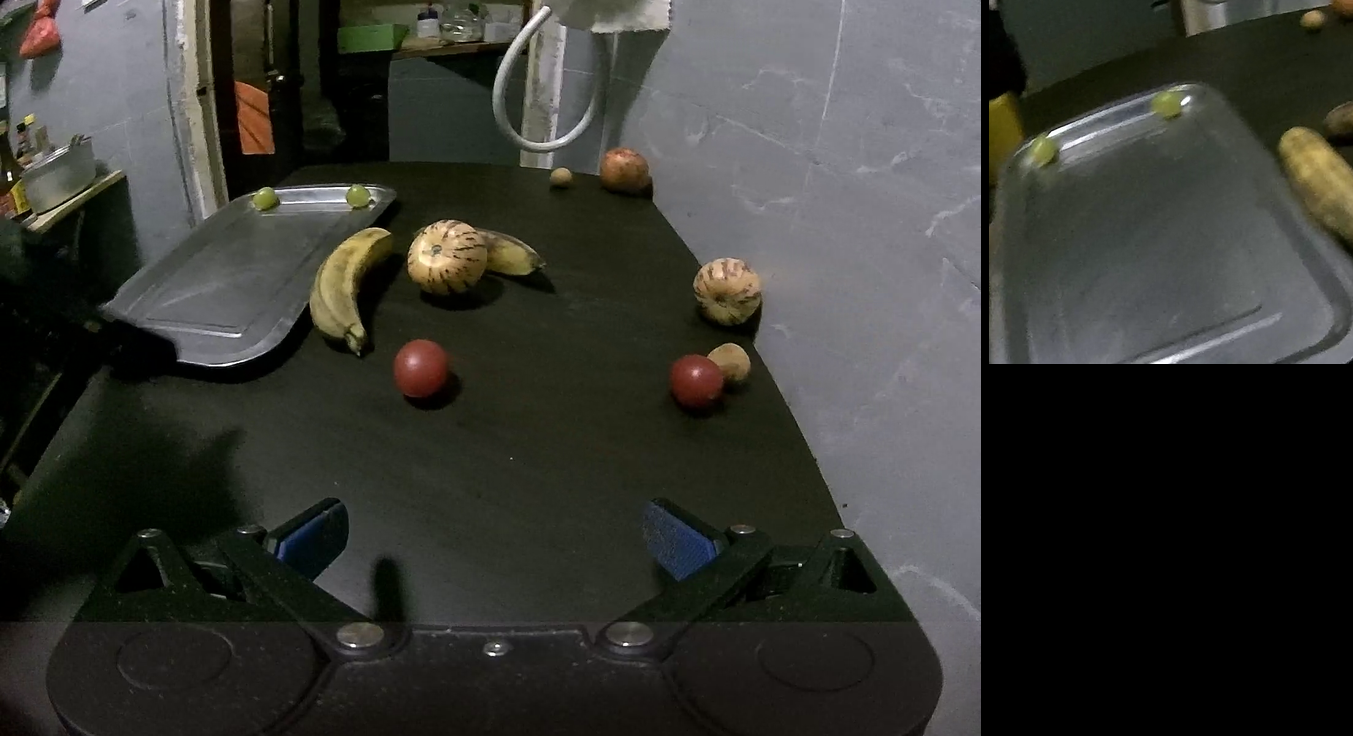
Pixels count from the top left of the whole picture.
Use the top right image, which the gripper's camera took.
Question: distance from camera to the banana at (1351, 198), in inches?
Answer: about 9.0 in

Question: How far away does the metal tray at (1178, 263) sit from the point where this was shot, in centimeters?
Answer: about 26.8 cm

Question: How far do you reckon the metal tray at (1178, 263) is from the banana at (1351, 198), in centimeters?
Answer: about 11.2 cm

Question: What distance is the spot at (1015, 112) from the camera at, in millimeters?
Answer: about 1649 mm

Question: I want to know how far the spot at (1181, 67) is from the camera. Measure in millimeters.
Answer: about 489 mm

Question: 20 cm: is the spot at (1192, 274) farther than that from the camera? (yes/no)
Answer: yes

